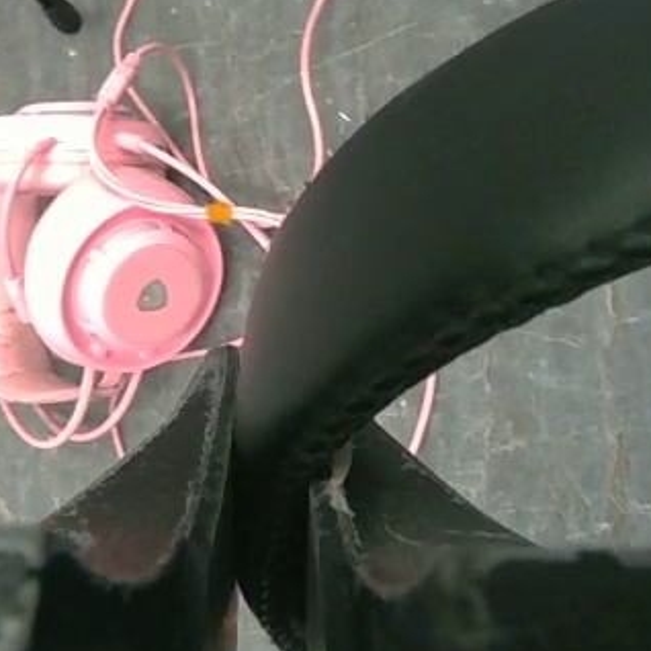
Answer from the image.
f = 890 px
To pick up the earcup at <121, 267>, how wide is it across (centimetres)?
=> 9.9 cm
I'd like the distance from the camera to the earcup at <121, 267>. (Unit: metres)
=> 0.423 m
